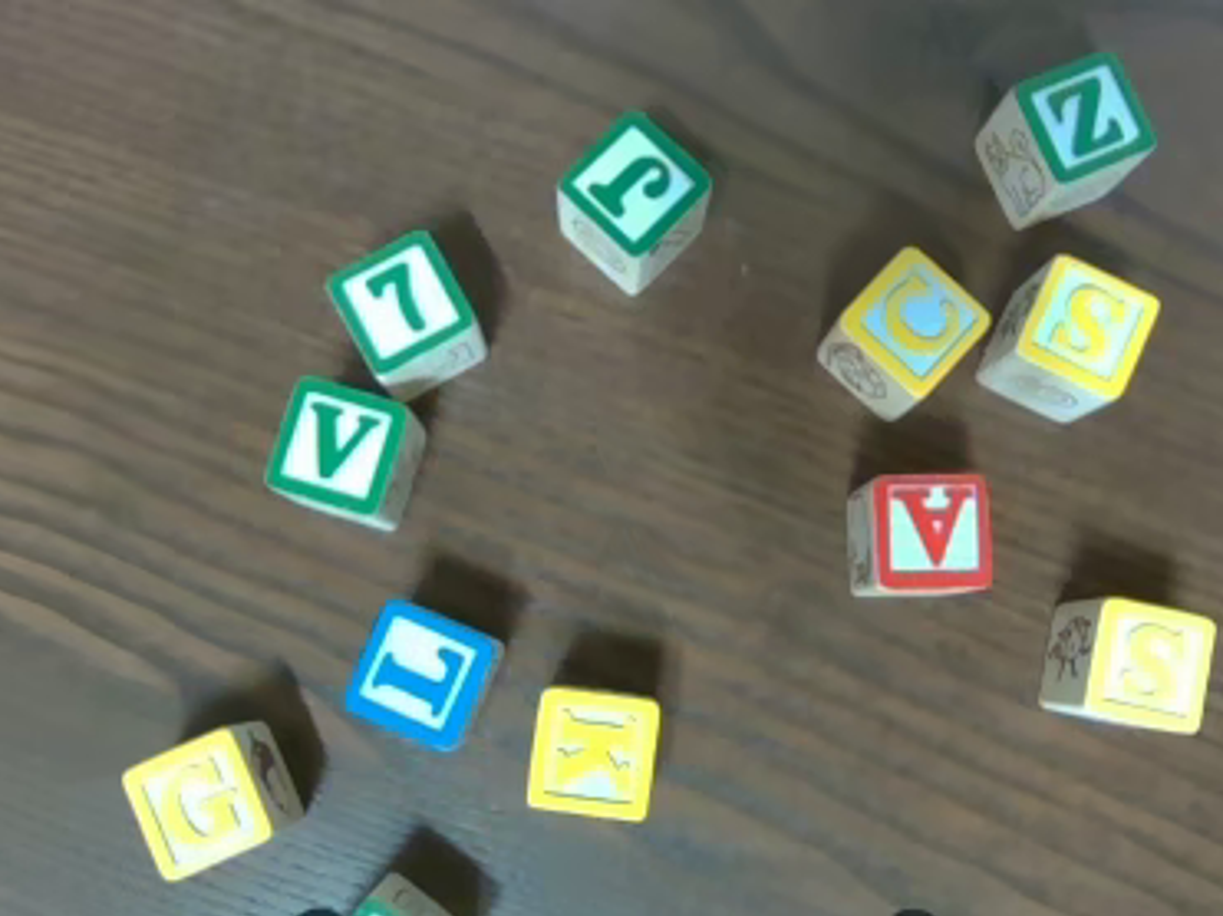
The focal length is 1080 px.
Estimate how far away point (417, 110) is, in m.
0.307
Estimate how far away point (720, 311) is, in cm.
30.4
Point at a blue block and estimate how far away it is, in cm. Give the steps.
Pixel: (423, 673)
Edges: (364, 650), (478, 701)
Size in pixels = √((478 − 364)² + (701 − 650)²) = 125 px
Physical size ≈ 3.1 cm
Depth = focal length × physical size ÷ size in pixels = 1080 × 3.1 ÷ 125 = 26.8 cm
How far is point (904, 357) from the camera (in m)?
0.273
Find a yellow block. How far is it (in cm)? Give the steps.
Pixel: (601, 726)
Edges: (585, 816), (603, 692)
Size in pixels = √((603 − 585)² + (816 − 692)²) = 125 px
Physical size ≈ 3.1 cm
Depth = focal length × physical size ÷ size in pixels = 1080 × 3.1 ÷ 125 = 26.8 cm
